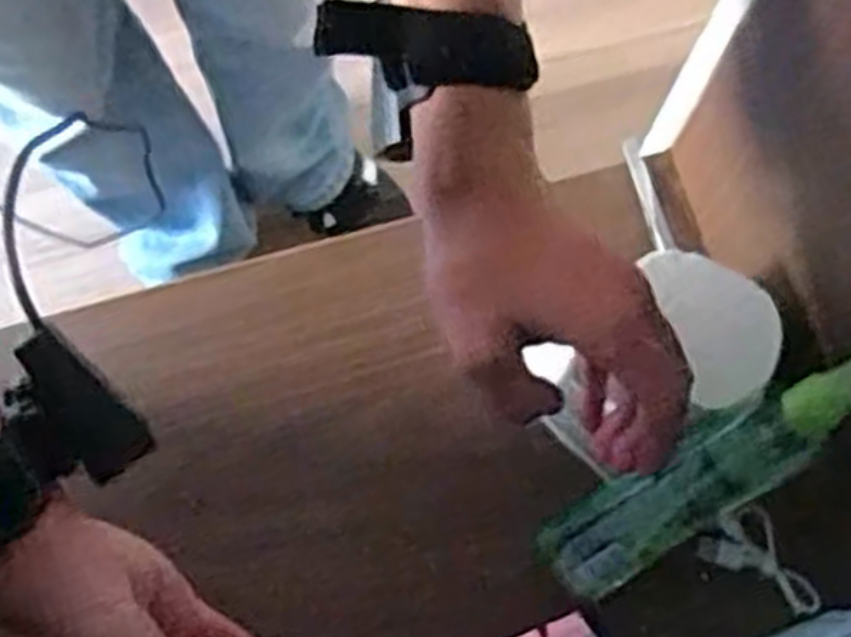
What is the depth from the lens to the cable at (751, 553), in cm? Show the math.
Edges: (730, 512), (797, 618)
Actual size across the line of sight ≈ 7.0 cm
Size in pixels = √((797 − 730)² + (618 − 512)²) = 125 px
Focal length ≈ 1090 px
Distance = focal length × actual size ÷ size in pixels = 1090 × 7.0 ÷ 125 = 61.0 cm
